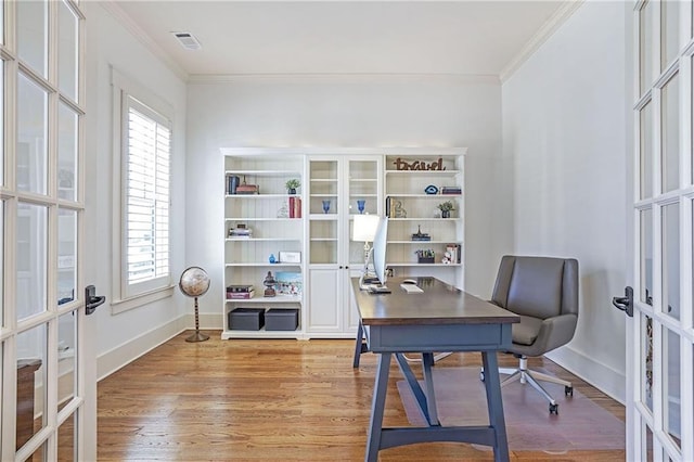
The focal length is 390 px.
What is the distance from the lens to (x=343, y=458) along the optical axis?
2047 mm

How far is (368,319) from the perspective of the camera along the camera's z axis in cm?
181

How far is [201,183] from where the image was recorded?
4.81 meters

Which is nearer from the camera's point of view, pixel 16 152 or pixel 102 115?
pixel 16 152

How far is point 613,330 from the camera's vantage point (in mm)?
2807

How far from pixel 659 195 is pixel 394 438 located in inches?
59.2

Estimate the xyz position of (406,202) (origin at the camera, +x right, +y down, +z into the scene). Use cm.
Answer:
(71, -35, 476)

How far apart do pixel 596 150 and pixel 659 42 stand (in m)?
1.97

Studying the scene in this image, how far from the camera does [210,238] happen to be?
481 cm

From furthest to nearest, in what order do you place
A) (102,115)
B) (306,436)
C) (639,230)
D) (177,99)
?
(177,99), (102,115), (306,436), (639,230)

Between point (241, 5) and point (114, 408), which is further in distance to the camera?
point (241, 5)

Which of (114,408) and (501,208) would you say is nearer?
(114,408)

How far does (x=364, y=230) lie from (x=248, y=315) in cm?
207

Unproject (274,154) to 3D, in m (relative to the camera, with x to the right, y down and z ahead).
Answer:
(-0.82, -0.87, 4.51)

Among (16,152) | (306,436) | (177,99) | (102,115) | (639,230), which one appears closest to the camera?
(16,152)

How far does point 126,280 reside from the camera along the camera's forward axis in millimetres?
3510

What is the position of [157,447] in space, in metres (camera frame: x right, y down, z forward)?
(-1.04, 1.19, 2.18)

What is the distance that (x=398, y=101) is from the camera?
4.80 meters

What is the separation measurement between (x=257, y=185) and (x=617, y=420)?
3.96m

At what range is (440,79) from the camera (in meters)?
4.77

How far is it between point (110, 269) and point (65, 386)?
90.6 inches

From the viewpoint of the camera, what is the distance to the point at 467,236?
4816 mm

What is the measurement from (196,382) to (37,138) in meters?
2.47
